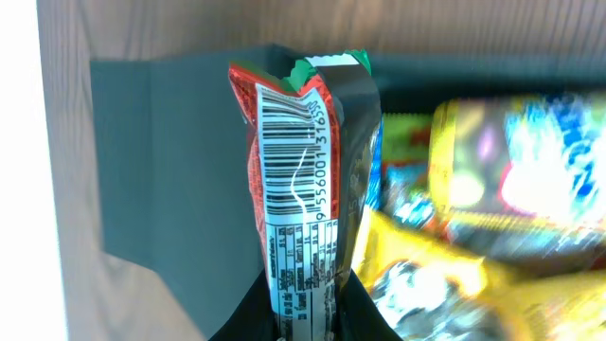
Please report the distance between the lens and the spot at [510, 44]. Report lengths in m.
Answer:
0.172
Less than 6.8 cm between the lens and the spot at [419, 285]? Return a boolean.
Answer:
False
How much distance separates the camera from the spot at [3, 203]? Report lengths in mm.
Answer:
321
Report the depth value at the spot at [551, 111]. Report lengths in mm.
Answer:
120
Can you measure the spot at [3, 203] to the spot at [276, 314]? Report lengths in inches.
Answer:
15.9
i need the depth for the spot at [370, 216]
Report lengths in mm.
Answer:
181
